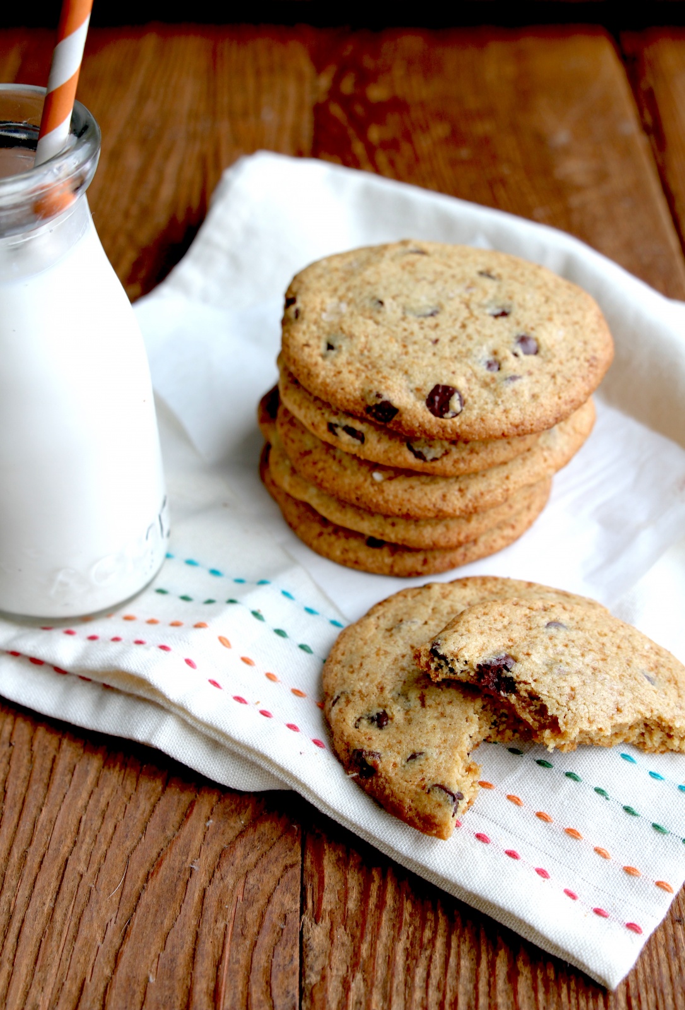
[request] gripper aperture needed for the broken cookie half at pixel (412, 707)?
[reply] 0.056 metres
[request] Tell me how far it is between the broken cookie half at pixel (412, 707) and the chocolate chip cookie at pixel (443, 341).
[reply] Straight line: 0.095 metres.
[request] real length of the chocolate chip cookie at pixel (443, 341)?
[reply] It measures roughly 0.084 metres.
